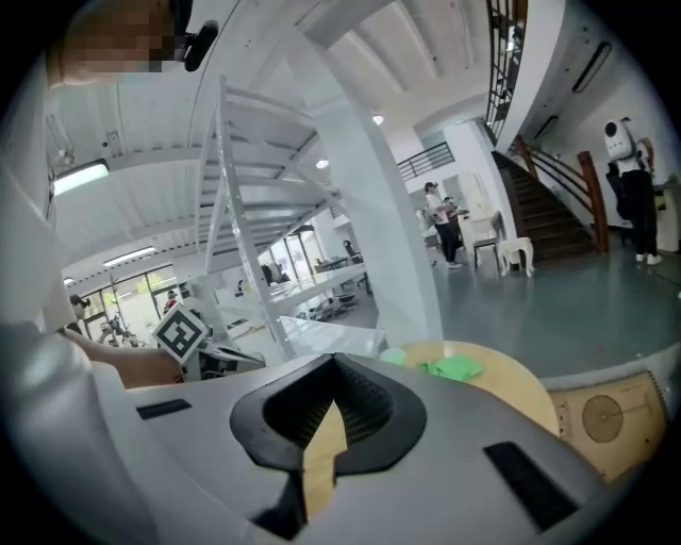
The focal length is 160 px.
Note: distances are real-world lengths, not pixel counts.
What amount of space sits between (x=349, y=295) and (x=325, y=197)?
7.325 ft

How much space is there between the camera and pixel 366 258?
2.232 ft

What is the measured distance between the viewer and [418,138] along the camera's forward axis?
421.6cm

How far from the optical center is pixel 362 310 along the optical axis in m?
2.28

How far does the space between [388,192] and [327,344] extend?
0.90m

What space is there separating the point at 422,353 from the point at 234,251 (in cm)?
146.3

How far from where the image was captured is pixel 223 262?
1.39 metres

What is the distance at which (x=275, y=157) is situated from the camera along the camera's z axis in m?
0.51

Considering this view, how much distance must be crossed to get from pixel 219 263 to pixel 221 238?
0.69m

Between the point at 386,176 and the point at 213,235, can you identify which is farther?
the point at 213,235

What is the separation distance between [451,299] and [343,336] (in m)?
1.45

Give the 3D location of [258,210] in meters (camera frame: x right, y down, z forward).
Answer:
(-0.388, -0.305, 0.703)

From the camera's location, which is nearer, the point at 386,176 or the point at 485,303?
the point at 386,176

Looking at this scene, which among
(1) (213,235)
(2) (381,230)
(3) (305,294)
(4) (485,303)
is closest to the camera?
(3) (305,294)

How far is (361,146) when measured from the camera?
0.54m

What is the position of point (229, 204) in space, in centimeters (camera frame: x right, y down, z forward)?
(-30.6, -19.2, 38.2)

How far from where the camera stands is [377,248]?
63.1 cm

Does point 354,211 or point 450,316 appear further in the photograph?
point 450,316

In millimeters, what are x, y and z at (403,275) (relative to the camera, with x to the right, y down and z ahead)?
(249, 8, 584)

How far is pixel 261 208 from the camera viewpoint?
2.303 ft

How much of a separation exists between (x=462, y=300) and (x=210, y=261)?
8.200ft

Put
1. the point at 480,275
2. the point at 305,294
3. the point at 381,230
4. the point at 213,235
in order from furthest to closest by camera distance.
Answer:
the point at 480,275 → the point at 213,235 → the point at 381,230 → the point at 305,294

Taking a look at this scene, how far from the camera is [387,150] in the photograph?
60.3 centimetres
